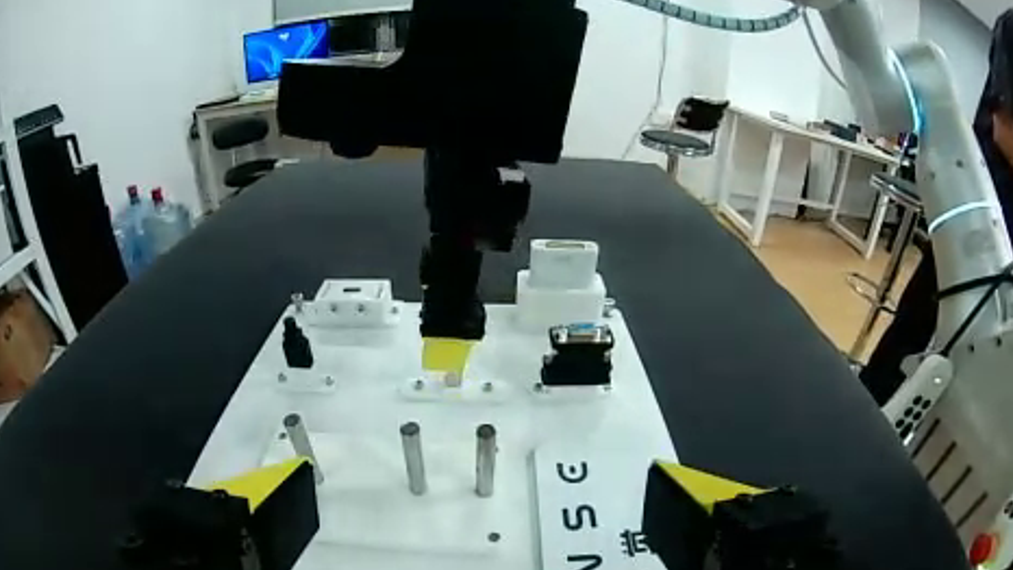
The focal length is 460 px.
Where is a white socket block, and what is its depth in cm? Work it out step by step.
Pixel: (559, 262)
Endpoints: (531, 264), (596, 264)
Size in the image = 596 - 531 = 65 px
Physical size: about 4.4 cm
Distance = focal length * physical size / size in the image = 460 * 4.4 / 65 = 31.1 cm
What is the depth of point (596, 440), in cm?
22.7
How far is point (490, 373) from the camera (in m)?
0.274
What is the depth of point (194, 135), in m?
2.235
